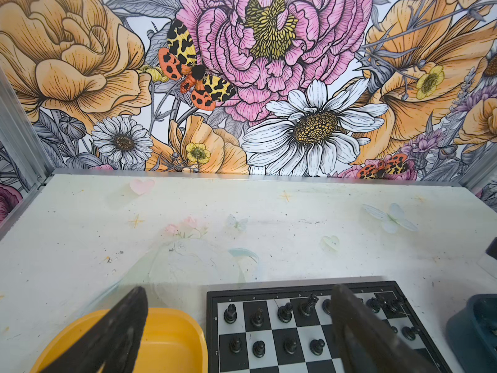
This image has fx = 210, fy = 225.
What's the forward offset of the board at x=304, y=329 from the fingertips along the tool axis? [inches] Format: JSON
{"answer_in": 4.3}
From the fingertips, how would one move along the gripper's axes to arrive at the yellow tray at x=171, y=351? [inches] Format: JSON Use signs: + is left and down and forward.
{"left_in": 3.3, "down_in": 8.2, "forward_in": 3.3}
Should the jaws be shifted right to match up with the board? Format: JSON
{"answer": true}
